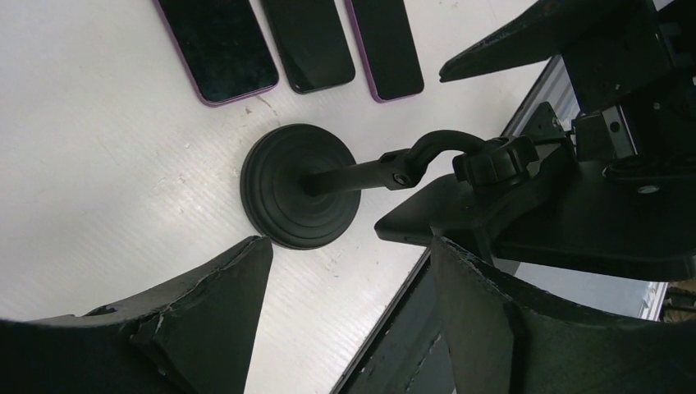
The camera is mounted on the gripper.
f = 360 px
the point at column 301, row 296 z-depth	32.0 centimetres.
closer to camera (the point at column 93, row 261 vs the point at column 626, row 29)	The point at column 626, row 29.
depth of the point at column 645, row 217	13.0 centimetres.
